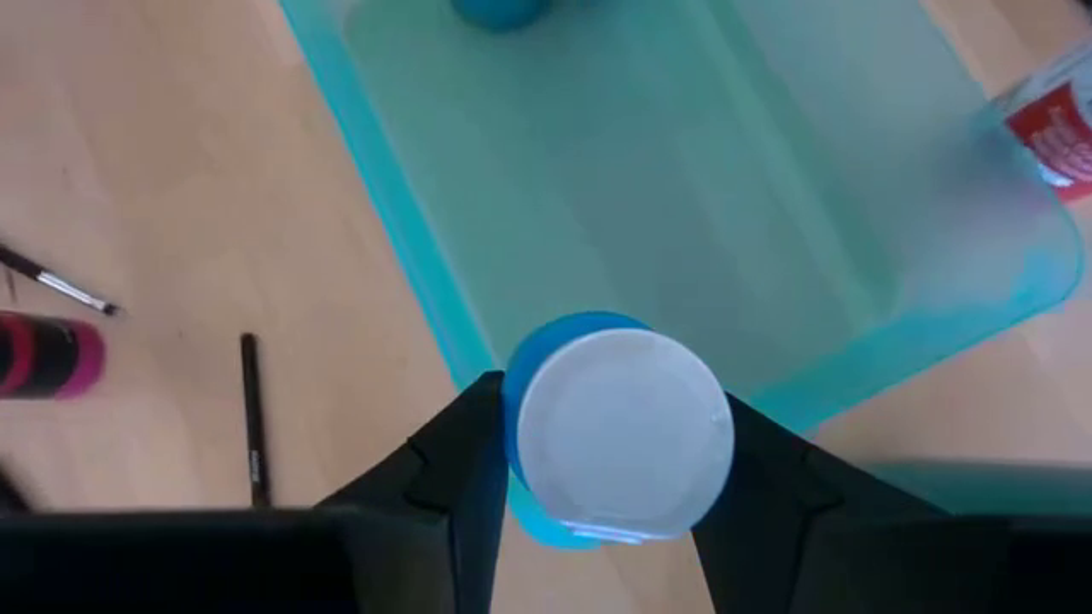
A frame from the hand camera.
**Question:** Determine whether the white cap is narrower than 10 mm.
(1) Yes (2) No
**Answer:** 2

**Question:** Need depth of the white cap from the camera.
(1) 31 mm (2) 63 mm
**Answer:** 2

